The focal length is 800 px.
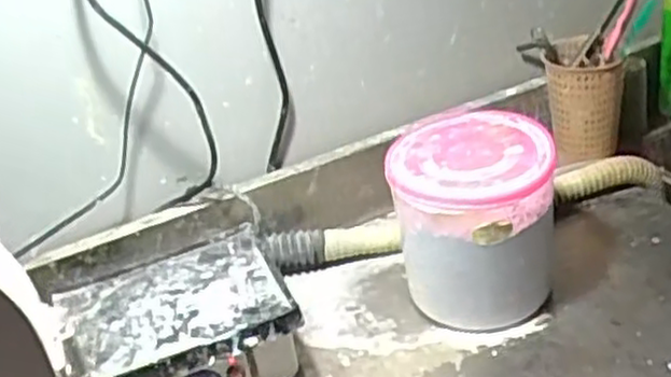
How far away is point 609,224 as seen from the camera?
0.868m

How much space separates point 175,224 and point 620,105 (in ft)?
1.744

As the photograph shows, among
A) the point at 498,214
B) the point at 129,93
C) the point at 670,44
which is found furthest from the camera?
the point at 670,44

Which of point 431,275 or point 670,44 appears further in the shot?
point 670,44

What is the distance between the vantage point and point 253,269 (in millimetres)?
770

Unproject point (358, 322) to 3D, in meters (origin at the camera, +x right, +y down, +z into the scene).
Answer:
(0.023, 0.136, 0.817)

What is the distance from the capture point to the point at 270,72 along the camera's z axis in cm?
86.3

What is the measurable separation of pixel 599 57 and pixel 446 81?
198mm

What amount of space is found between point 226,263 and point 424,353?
0.209m

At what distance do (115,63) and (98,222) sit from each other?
0.170 metres

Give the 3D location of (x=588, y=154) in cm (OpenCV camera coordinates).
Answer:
(30.7, -4.1, 96.1)

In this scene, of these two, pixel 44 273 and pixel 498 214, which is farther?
pixel 44 273

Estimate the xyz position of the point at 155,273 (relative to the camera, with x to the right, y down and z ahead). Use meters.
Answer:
(-0.172, 0.081, 0.782)

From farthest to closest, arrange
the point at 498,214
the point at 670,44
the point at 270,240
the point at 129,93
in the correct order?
1. the point at 670,44
2. the point at 270,240
3. the point at 129,93
4. the point at 498,214

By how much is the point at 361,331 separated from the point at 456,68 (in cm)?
38.3

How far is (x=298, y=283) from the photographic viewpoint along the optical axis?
877mm

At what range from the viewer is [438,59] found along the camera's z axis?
3.199ft

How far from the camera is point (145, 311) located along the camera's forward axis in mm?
734

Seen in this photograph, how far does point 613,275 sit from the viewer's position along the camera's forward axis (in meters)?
0.802

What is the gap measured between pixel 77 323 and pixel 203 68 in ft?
0.949

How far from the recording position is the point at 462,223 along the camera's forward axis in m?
0.696

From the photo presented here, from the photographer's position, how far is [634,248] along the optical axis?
83.6 cm
